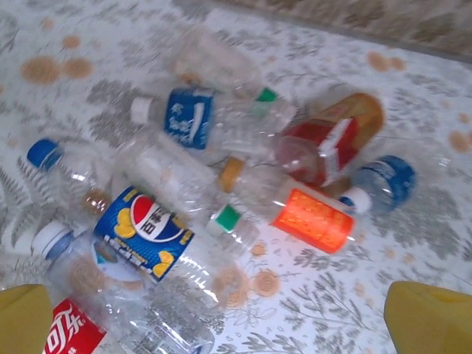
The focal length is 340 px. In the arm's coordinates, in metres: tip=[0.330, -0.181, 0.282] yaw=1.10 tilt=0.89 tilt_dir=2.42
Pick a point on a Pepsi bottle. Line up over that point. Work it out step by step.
Pepsi bottle: pixel (143, 231)
Spot straight below the gripper: (137, 312)
Gap right in the picture ~ -0.004 m
Gap up in the picture ~ 0.065 m
Picture right, in the arm's axes = (cos(yaw), sin(yaw)) = (cos(1.10), sin(1.10)) = (0.454, 0.891)
Picture up, in the arm's axes = (-sin(yaw), cos(yaw)) = (-0.891, 0.454)
Move = gap right * picture right + gap up * picture up = -0.004 * (0.454, 0.891) + 0.065 * (-0.891, 0.454) = (-0.060, 0.026) m
New position = tip + move = (0.330, -0.181) + (-0.060, 0.026) = (0.270, -0.155) m
Length of the move = sqrt((-0.060)**2 + 0.026**2) = 0.065 m
Lined up before the move (within 0.02 m)? 0.065 >= 0.02, so no
